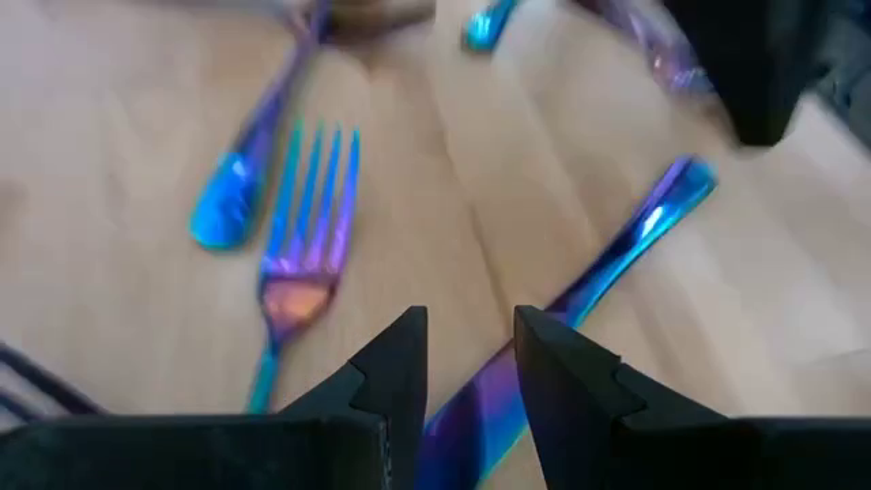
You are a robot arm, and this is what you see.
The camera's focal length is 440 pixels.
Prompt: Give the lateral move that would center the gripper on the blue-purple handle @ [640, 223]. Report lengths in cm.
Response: Right: 6.8 cm.

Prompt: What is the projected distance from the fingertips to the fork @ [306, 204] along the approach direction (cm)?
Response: About 4.9 cm.

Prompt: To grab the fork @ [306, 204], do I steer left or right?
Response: Left.

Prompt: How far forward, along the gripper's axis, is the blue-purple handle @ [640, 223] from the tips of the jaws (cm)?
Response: About 6.8 cm.

